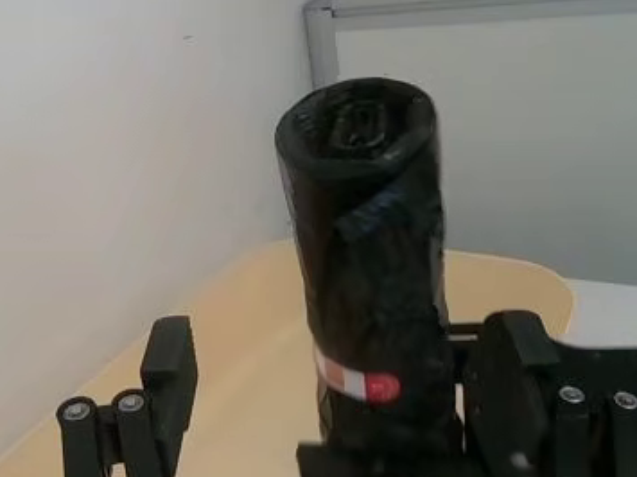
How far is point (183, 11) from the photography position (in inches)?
20.85

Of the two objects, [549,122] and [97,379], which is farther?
[549,122]

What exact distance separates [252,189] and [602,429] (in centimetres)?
52.7

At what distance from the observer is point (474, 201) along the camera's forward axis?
68.5 centimetres

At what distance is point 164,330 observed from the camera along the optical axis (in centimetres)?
16.8

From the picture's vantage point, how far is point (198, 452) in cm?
50.5

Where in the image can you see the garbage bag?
[366,241]

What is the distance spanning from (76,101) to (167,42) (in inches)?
3.73

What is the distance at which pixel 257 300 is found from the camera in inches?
24.13

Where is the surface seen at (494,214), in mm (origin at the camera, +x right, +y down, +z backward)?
(169, -23, -682)

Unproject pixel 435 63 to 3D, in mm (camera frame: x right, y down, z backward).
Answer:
(104, -155, -638)

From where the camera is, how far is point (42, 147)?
0.446 metres

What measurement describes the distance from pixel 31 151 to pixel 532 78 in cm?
40.6

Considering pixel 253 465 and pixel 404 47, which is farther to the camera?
pixel 404 47

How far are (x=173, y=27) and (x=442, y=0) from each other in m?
0.229

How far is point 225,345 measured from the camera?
0.576 meters

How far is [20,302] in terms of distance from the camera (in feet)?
1.482

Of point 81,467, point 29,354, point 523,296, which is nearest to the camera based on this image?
point 81,467
